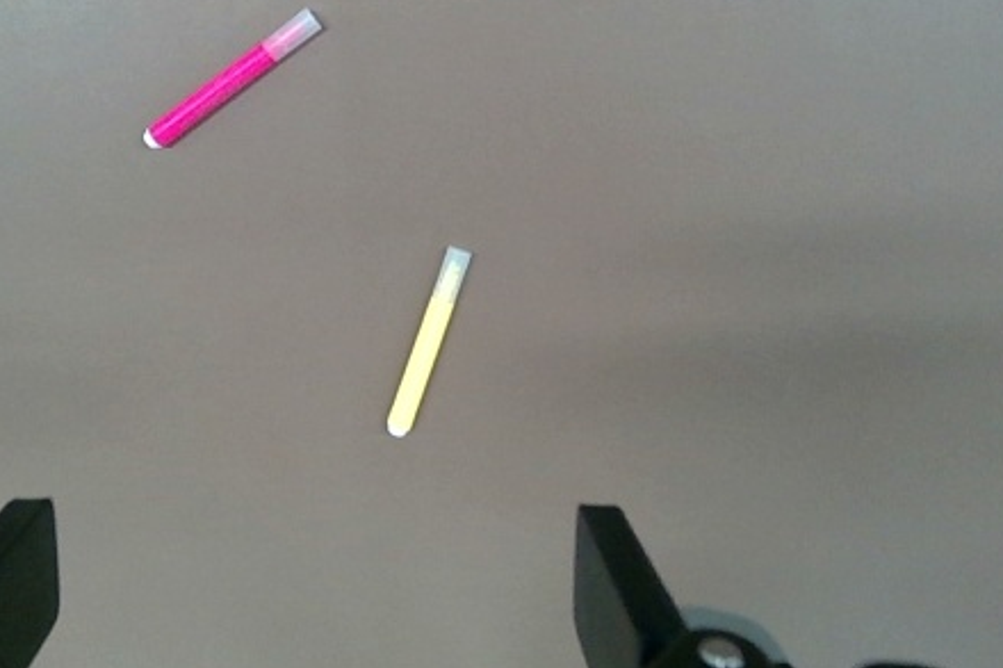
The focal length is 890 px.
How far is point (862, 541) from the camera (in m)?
0.59
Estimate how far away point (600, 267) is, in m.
0.57
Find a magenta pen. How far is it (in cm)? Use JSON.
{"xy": [233, 80], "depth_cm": 55.6}
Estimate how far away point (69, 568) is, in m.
0.62
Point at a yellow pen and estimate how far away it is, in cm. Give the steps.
Location: (427, 340)
Edge pixels: (394, 436), (460, 249)
Size in the image = √((460 - 394)² + (436 - 249)²) = 198 px
Actual size ≈ 13.3 cm
Distance from the camera = focal length × actual size / size in the image = 890 × 13.3 / 198 = 59.8 cm
